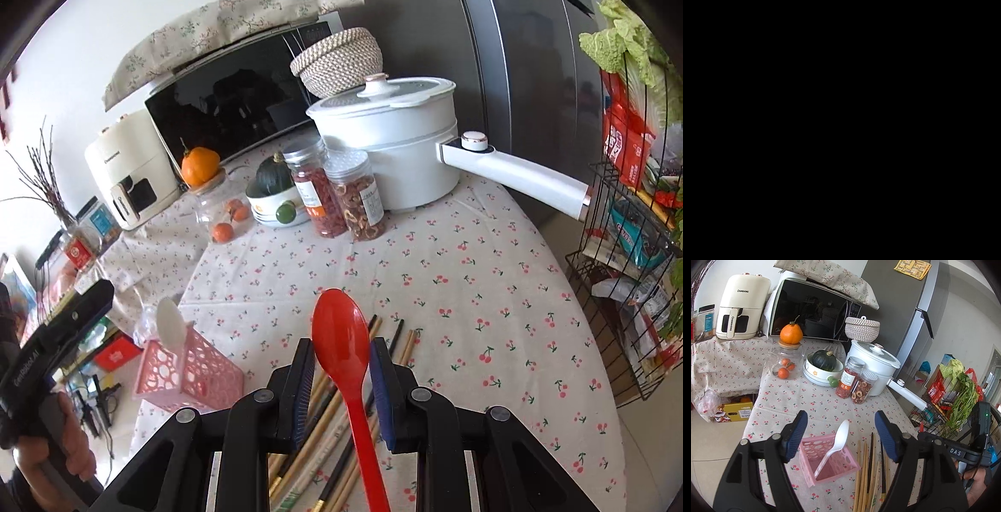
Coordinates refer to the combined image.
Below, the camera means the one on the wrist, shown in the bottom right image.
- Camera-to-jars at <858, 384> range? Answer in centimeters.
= 41.3
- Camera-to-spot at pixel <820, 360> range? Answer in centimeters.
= 42.5
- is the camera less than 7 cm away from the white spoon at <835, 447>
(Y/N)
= N.
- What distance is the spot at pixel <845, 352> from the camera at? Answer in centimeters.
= 80.0
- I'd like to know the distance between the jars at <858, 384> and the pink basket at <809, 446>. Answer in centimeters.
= 28.1
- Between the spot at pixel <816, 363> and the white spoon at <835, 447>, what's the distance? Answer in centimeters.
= 32.6
